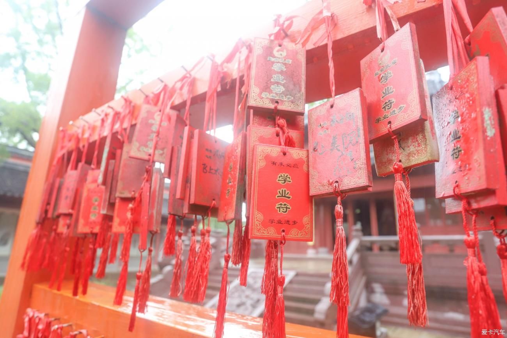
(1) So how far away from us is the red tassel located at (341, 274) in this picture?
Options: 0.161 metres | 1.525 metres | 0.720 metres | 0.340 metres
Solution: 0.340 metres
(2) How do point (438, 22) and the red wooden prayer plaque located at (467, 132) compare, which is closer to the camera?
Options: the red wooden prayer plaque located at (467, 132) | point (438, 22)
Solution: the red wooden prayer plaque located at (467, 132)
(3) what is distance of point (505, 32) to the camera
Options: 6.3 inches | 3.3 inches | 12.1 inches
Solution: 12.1 inches
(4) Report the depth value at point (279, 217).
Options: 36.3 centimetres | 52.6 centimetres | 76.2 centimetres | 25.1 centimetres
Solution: 36.3 centimetres
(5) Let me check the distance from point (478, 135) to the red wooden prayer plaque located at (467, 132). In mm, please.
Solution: 12 millimetres
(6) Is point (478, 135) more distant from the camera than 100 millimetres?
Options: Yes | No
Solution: Yes
